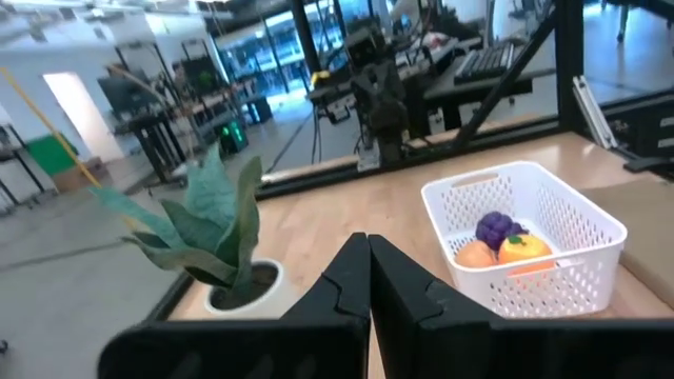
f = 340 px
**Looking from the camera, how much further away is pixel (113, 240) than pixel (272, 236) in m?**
approx. 2.51 metres

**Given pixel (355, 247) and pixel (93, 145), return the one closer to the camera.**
pixel (355, 247)

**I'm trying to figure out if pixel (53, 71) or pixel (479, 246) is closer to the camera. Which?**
pixel (479, 246)

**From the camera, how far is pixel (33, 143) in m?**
approx. 4.61 metres

